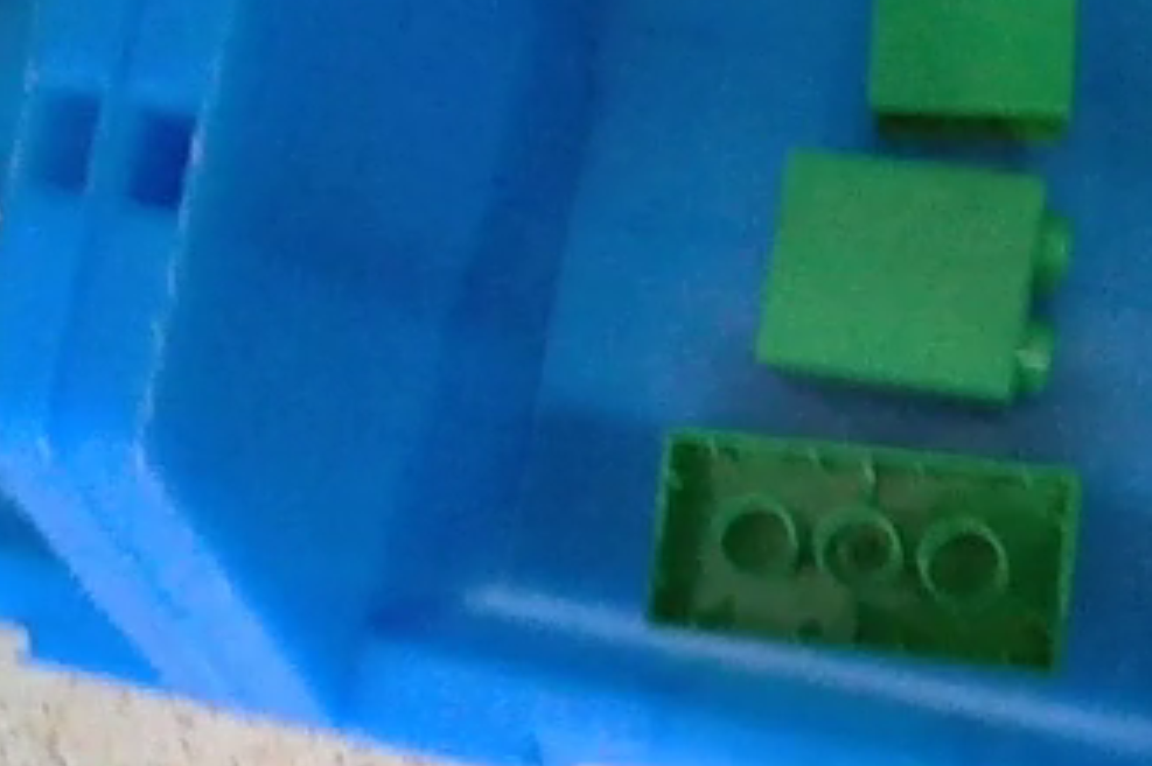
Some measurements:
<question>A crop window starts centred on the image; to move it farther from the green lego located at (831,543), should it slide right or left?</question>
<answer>left</answer>
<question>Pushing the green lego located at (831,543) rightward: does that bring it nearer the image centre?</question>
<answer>no</answer>
